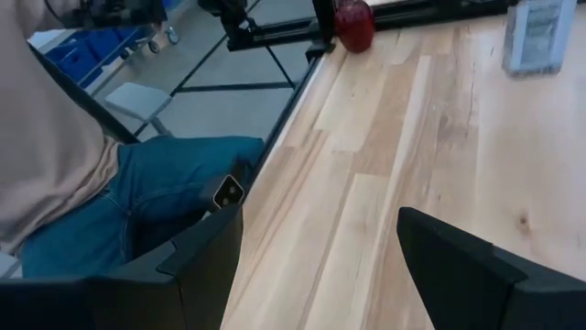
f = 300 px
which nearer the spot at pixel (503, 217) or the red ball at (353, 24)	the spot at pixel (503, 217)
the spot at pixel (234, 38) minus the spot at pixel (372, 33) depth	19 centimeters
estimated 3D distance, the red ball at (353, 24) to the spot at pixel (310, 266)	41 centimeters
est. distance the spot at pixel (150, 236) to the spot at pixel (244, 189)	40 centimeters
depth reading for the spot at pixel (208, 87)	238 centimeters
